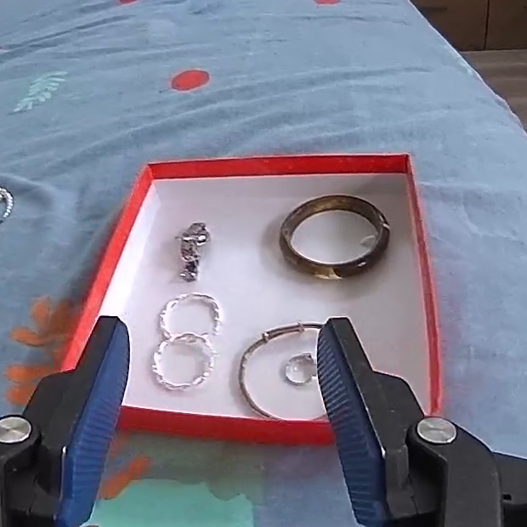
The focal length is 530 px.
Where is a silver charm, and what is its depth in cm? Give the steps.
Position in the image: (192, 250)
Edges: (180, 278), (198, 222)
Size in the image = √((198 − 180)² + (278 − 222)²) = 59 px
True size ≈ 4.5 cm
Depth = focal length × true size / size in the image = 530 × 4.5 / 59 = 40.4 cm
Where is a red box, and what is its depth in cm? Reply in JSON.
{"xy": [424, 280], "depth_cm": 28.8}
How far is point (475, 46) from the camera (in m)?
1.593
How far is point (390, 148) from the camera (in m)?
0.432
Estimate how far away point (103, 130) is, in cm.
53.1
